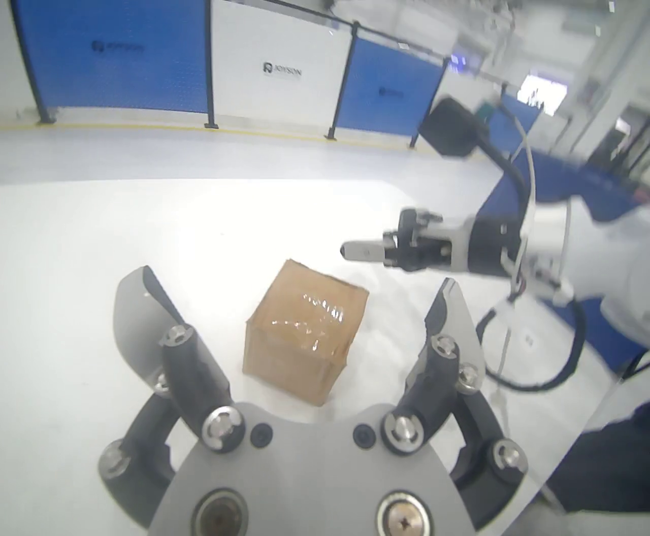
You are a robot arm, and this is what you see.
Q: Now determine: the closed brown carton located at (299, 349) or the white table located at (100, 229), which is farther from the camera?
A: the white table
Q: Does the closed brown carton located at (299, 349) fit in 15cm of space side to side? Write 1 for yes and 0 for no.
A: 1
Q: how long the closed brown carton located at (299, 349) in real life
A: 10.7cm
